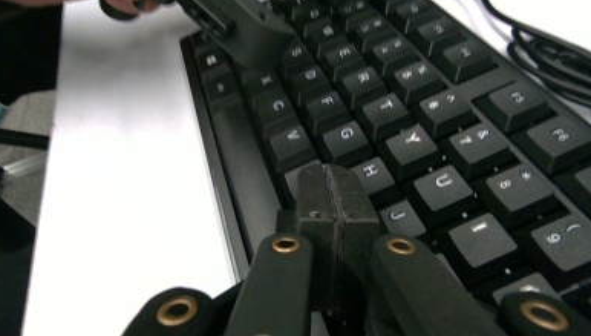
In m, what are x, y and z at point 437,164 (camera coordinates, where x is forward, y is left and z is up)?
(0.116, -0.049, 0.001)

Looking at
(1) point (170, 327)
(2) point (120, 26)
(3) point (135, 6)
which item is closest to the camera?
(1) point (170, 327)

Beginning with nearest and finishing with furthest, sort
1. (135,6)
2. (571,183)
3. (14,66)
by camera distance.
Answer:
(571,183) < (135,6) < (14,66)

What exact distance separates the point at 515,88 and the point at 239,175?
107 millimetres

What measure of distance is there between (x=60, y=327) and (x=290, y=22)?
17.6cm

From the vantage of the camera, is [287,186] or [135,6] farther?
[135,6]

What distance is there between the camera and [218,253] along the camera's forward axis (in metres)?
0.131

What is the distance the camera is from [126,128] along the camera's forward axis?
184 millimetres

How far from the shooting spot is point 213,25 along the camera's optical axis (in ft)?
0.395

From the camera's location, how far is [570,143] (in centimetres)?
10.5

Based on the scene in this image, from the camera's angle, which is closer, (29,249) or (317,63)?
(317,63)

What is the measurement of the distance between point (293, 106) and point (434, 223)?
0.254ft

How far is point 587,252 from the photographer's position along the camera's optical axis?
0.088m

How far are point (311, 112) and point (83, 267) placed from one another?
11.8 cm

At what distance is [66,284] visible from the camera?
0.455 ft

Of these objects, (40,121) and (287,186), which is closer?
(287,186)

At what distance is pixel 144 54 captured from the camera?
0.220 meters

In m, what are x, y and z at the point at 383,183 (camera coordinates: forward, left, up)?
(0.113, -0.030, -0.005)

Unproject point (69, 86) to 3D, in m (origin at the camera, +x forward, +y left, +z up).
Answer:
(0.219, 0.152, 0.055)

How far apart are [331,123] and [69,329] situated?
0.428 ft

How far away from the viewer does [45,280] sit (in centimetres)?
14.2

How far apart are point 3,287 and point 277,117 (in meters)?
0.219

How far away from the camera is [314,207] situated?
7.6 cm
